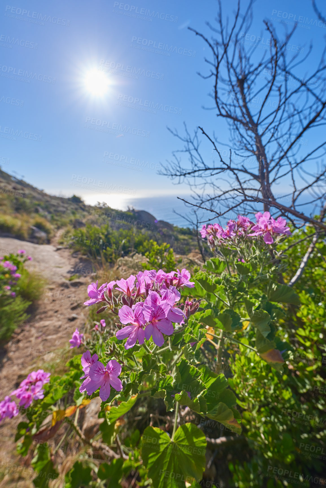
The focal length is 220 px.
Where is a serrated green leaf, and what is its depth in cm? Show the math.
Position in the image: (283, 295)
Edges: (267, 290), (299, 299)
Apparent size = sqrt((299 - 267)^2 + (299 - 290)^2) = 33 px
Real size: about 4.5 cm
Distance from the camera = focal length * real size / apparent size = 220 * 4.5 / 33 = 30.0 cm
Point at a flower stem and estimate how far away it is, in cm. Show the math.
Position in the image: (175, 420)
Edges: (172, 441), (178, 401)
Apparent size = sqrt((178 - 172)^2 + (441 - 401)^2) = 40 px
Real size: about 4.2 cm
Distance from the camera = focal length * real size / apparent size = 220 * 4.2 / 40 = 23.1 cm
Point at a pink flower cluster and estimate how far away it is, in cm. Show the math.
Position in the image: (139, 285)
Edges: (88, 294), (189, 275)
Apparent size = sqrt((189 - 88)^2 + (294 - 275)^2) = 103 px
Real size: about 10.7 cm
Distance from the camera = focal length * real size / apparent size = 220 * 10.7 / 103 = 22.9 cm
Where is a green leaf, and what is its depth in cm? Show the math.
Position in the image: (187, 379)
Edges: (178, 363), (196, 395)
Apparent size = sqrt((196 - 178)^2 + (395 - 363)^2) = 37 px
Real size: about 3.5 cm
Distance from the camera = focal length * real size / apparent size = 220 * 3.5 / 37 = 20.8 cm
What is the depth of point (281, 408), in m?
0.364
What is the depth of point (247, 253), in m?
0.346
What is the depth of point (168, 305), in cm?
18.1
